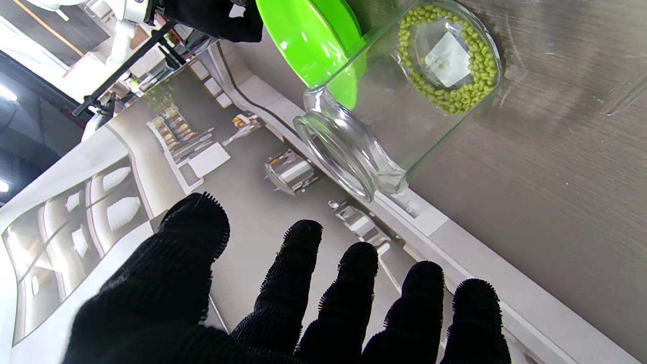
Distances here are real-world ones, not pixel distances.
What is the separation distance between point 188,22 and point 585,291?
0.64 metres

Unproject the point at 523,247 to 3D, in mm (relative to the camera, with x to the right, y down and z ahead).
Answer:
(284, 74, 375)

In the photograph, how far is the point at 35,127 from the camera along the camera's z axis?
3.35m

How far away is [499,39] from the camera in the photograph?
197mm

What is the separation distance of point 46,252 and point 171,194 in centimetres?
40.8

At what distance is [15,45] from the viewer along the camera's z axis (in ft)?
8.96

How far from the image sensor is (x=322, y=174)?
2.120ft

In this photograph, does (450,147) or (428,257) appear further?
(428,257)

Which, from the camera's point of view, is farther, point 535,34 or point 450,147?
point 450,147

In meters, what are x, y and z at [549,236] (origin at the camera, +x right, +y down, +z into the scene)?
(0.267, 0.049, 0.313)

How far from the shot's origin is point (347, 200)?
1.948 ft

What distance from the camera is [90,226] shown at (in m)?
0.76

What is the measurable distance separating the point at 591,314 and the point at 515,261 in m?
0.10

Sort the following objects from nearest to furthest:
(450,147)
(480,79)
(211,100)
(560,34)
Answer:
(560,34) < (480,79) < (450,147) < (211,100)

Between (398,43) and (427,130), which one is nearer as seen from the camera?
(427,130)

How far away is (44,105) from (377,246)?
457.0 centimetres

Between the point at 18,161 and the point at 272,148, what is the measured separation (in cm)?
435.9

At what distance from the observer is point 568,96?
0.612 ft

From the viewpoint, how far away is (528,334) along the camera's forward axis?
1.259 feet

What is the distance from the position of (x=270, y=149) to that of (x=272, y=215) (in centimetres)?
19.8

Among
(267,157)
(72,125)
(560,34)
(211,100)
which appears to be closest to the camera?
(560,34)

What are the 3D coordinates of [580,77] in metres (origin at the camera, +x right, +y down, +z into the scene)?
(0.167, -0.074, 0.172)

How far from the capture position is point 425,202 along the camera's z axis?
537 mm
